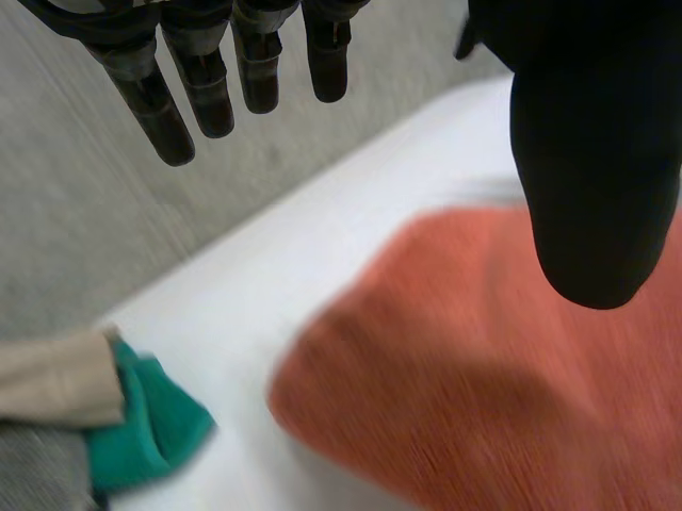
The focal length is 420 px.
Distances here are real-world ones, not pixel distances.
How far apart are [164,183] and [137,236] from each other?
0.089m

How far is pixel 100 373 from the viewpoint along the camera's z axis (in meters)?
0.274

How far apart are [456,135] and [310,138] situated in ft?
0.885

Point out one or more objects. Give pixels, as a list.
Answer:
- cloth [500,361]

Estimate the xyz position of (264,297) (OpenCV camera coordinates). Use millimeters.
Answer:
(-77, 38, 417)

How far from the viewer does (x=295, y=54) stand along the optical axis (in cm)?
70.4

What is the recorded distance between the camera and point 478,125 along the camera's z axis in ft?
1.934

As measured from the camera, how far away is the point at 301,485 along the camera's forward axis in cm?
21.7

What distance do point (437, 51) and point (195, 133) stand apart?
21.16 inches

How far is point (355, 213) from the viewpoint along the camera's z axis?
50.7 centimetres

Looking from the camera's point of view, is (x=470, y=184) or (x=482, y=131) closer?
(x=470, y=184)

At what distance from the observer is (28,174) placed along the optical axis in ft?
1.761

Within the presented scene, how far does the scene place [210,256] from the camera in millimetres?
626

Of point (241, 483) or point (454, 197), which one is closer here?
point (241, 483)

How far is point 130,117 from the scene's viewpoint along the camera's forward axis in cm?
58.9

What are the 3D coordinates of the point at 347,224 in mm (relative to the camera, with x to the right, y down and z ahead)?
(7, -41, 487)

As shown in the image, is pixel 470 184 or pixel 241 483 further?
pixel 470 184

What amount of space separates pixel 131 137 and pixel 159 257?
0.584 feet
